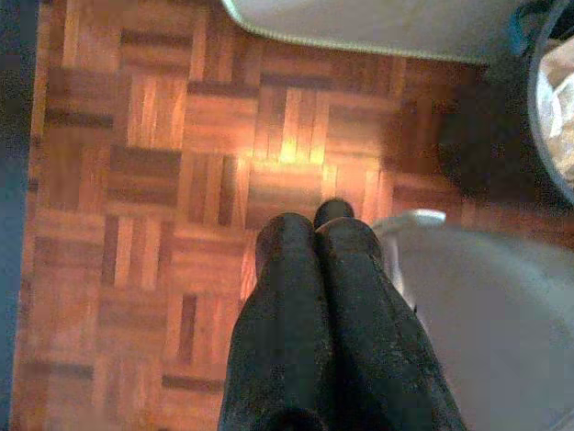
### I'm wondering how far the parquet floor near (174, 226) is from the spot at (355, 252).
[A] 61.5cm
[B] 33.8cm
A

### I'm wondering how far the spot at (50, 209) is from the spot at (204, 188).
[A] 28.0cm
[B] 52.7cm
A

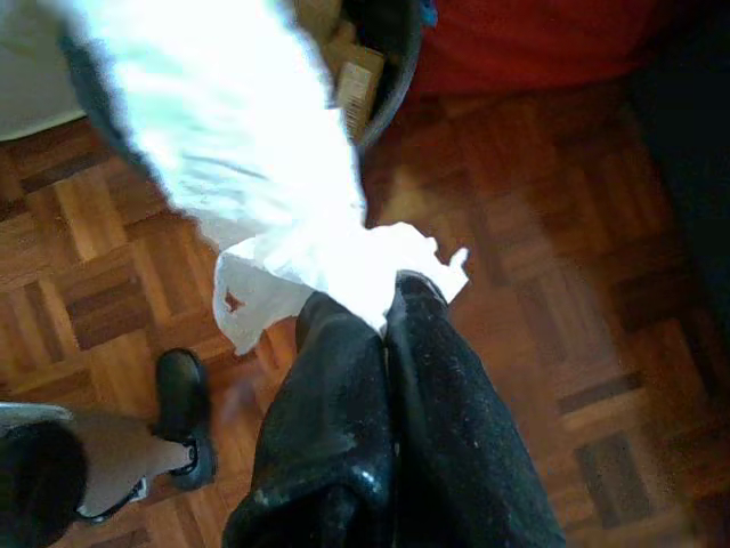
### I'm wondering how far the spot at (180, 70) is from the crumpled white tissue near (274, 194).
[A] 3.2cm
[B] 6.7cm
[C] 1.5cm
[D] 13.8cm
A

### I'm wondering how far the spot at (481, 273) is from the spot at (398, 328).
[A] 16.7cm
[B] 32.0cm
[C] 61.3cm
C

